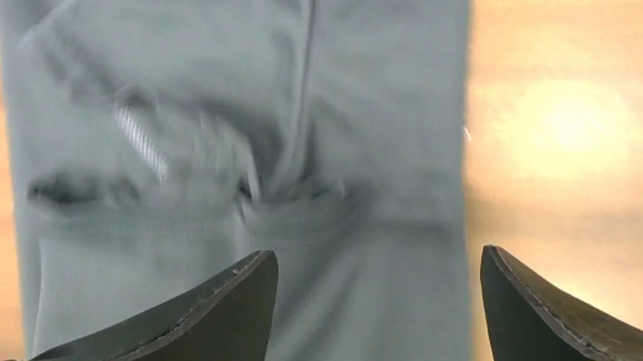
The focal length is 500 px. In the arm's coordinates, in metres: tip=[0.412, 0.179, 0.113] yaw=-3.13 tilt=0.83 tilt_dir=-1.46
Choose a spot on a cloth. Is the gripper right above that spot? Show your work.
Cloth: pixel (235, 64)
Spot straight below the gripper: (404, 228)
Error right in the picture ~ -0.079 m
Error up in the picture ~ 0.078 m
Picture right, in the arm's axes = (cos(yaw), sin(yaw)) = (cos(-3.13), sin(-3.13)) = (-1.000, -0.012)
Picture up, in the arm's axes = (-sin(yaw), cos(yaw)) = (0.012, -1.000)
Move = error right * picture right + error up * picture up = -0.079 * (-1.000, -0.012) + 0.078 * (0.012, -1.000) = (0.080, -0.077) m
Target = tip + move = (0.412, 0.179) + (0.080, -0.077) = (0.492, 0.102) m
Distance to move = sqrt(0.080**2 + (-0.077)**2) = 0.111 m
Lined up (within 0.02 m)? 0.111 >= 0.02, so no
